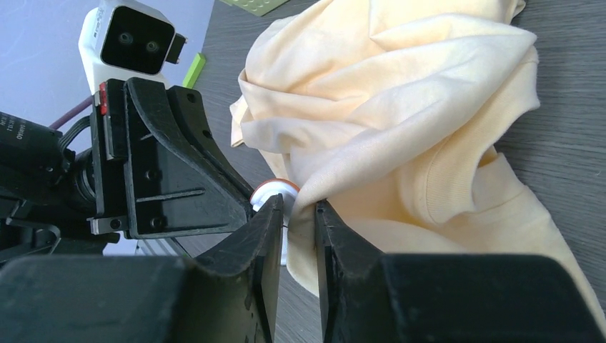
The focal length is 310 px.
Which one is more in the foreground, the point at (221, 268) or the point at (101, 162)? Reply in plain English.
The point at (221, 268).

From this vantage point, how far off is the point at (281, 41)? Reply in plain English.
Its depth is about 32.2 centimeters.

Quick one: depth of the point at (291, 192)? Reply in plain English.
Estimated at 15.4 centimeters.

Estimate how far from the lens the point at (534, 168) is. Reply in plain English.
Approximately 20.1 centimeters.

